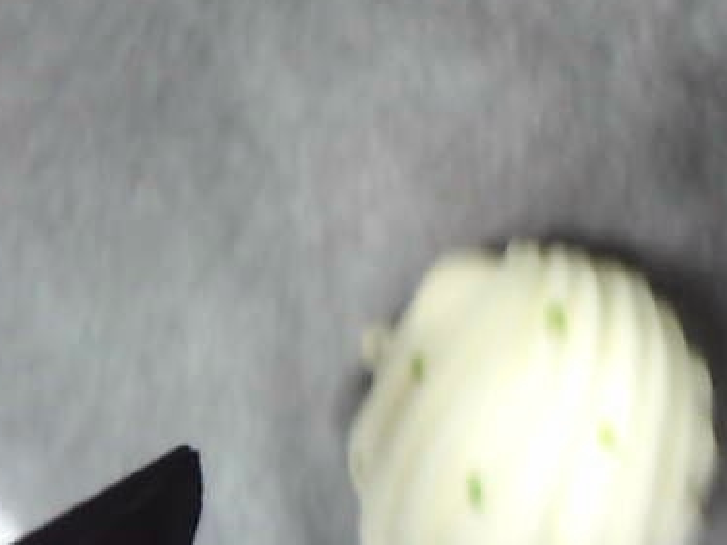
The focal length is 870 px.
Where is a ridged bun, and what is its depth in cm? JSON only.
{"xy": [534, 447], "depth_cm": 11.3}
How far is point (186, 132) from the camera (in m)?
0.15
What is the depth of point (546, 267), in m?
0.12
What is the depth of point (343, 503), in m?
0.15
